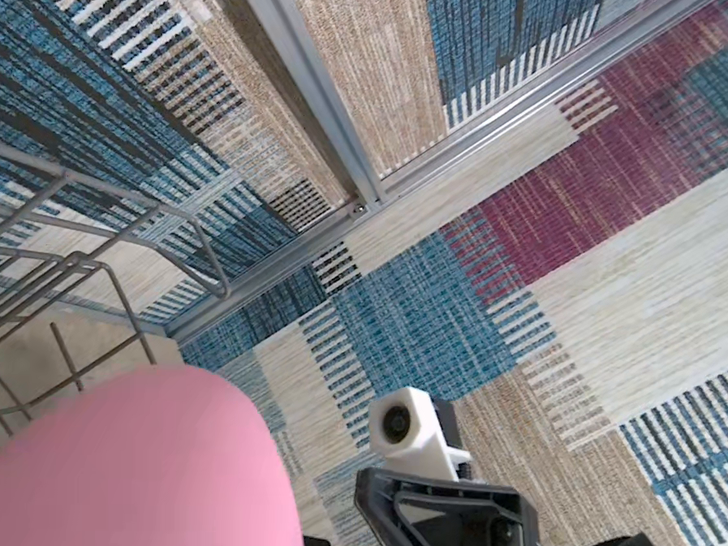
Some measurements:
Judging from the image, how far is the point at <535, 352> from the point at <302, 233> (centimeters)? -> They're about 37.6 centimetres apart.
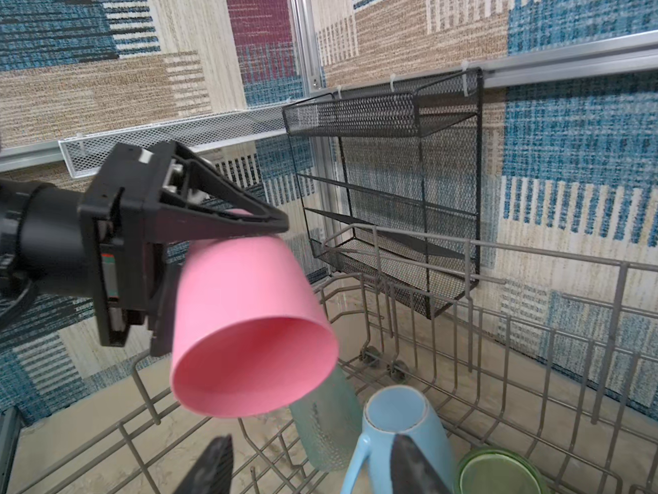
Judging from the image, how far is the point at <128, 384> from the point at <557, 297> (centimeters)? -> They're about 72.3 centimetres apart.
